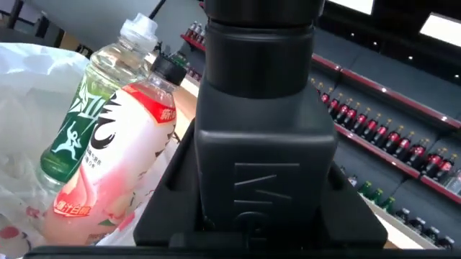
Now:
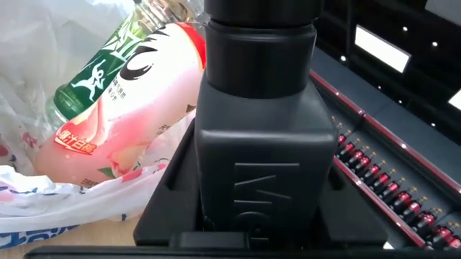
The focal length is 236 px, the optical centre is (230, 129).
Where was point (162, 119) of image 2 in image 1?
[138, 170]
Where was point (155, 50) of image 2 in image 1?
[114, 120]
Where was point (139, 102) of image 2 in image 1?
[114, 164]
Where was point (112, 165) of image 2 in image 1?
[108, 216]
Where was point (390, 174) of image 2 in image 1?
[376, 120]
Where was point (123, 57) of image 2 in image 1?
[90, 115]
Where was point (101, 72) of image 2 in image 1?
[75, 133]
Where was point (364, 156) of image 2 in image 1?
[349, 109]
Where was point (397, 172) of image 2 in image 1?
[383, 116]
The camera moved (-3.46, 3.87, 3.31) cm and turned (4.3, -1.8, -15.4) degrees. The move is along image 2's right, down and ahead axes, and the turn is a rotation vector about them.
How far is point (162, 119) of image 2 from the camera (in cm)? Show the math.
In image 1: (138, 170)
Lens distortion: small
Corrected for the turn = (138, 170) rotated by (-4.3, 1.8, 15.4) degrees = (135, 163)
Shift in y = 163 - 119 = 44 px
Pixels from centre = 163 - 129 = 34 px
Depth = (focal length * move down - pixels from centre * move ahead) / shift = (236 * 3.87 - 34 * 3.31) / 44 = (913.32 - 112.54) / 44 = 800.78 / 44 = 18.2 cm
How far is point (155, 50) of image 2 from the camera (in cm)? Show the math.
In image 1: (114, 120)
Lens distortion: small
Corrected for the turn = (114, 120) rotated by (-4.3, 1.8, 15.4) degrees = (128, 109)
Shift in y = 109 - 50 = 59 px
Pixels from centre = 109 - 129 = -20 px
Depth = (focal length * move down - pixels from centre * move ahead) / shift = (236 * 3.87 - (-20) * 3.31) / 59 = (913.32 - (-66.2)) / 59 = 979.52 / 59 = 16.6 cm
